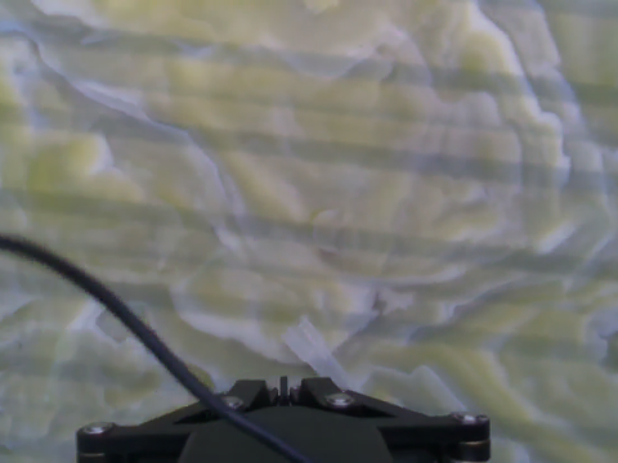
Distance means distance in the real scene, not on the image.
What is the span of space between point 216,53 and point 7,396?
0.19m

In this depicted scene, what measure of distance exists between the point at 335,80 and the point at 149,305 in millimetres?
139

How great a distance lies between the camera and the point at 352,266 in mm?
278

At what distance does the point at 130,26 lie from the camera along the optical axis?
0.27 metres

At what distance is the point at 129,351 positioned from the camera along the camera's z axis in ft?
0.92

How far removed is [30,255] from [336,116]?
0.16 m

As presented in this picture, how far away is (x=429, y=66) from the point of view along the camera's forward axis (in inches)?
10.71

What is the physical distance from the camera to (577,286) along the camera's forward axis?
278mm

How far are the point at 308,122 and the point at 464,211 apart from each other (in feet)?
0.28

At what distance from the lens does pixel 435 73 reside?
0.27m

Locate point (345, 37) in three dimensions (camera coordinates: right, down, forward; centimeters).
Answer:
(1.7, -9.0, 27.1)

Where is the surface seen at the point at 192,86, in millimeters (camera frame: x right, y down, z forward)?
(-55, -68, 273)

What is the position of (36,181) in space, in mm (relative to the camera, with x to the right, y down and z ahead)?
(-130, -24, 276)

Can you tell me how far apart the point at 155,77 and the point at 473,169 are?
156 mm

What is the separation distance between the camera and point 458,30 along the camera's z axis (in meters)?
0.27

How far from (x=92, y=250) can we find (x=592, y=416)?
251 mm

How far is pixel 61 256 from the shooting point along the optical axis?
0.911ft

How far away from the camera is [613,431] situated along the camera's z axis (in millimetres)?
282
